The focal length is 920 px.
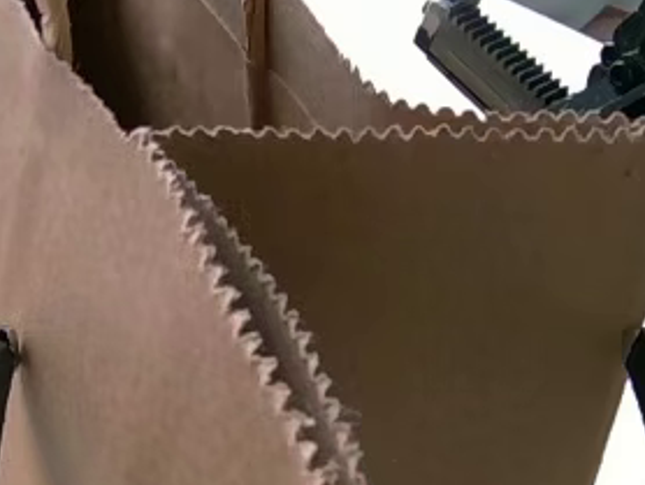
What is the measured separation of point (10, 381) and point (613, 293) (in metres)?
0.069

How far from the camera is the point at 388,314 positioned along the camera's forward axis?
0.308 ft

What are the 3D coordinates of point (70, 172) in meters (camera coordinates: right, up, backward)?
(-0.025, 0.007, -0.090)

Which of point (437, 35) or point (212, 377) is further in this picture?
point (437, 35)

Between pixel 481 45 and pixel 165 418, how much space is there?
113 millimetres

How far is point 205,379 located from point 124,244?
0.017 metres

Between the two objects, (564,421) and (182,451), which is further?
(564,421)

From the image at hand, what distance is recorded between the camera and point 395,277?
9.2 centimetres

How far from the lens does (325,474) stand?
0.064 m

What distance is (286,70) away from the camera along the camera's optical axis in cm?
11.5

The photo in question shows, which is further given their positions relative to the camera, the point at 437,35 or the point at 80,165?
the point at 437,35

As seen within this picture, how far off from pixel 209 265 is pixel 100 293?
0.061 ft

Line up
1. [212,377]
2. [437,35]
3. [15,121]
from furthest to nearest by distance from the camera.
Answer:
[437,35], [15,121], [212,377]

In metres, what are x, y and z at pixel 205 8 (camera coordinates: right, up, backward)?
(-0.016, 0.032, -0.126)

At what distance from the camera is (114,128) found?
0.279ft

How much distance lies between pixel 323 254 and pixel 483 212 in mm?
17

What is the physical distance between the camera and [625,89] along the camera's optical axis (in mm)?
152

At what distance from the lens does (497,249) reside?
3.79 inches

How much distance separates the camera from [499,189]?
94 millimetres

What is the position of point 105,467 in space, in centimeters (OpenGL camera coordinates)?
(-2.2, -2.3, -9.0)

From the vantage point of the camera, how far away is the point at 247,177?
0.084m

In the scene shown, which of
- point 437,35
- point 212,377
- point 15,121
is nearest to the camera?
point 212,377

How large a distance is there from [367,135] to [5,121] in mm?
41
